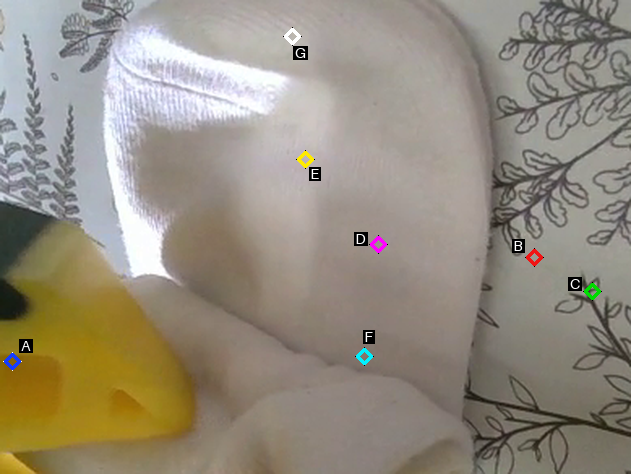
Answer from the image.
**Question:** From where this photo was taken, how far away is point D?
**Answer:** About 10.1 cm.

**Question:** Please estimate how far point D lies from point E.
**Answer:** Best guess: 1.9 cm.

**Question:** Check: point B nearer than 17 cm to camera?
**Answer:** yes

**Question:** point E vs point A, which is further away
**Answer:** Point E, I'd say.

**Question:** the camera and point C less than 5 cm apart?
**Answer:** no

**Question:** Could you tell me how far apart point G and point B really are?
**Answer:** About 5.0 cm apart.

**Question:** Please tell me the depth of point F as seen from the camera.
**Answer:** Somewhere near 10.6 cm.

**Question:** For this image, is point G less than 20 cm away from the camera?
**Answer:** yes

